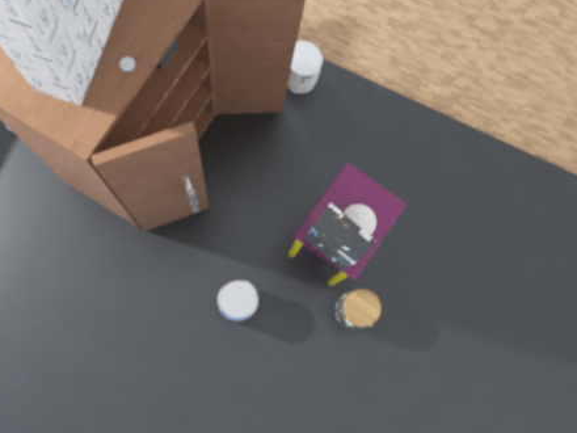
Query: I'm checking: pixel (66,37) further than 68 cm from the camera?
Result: Yes
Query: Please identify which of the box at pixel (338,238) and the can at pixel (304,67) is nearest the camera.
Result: The box
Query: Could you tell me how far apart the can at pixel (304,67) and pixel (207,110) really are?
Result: 22 cm
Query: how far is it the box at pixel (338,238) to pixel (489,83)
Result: 151 cm
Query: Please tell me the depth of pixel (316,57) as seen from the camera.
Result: 155 cm
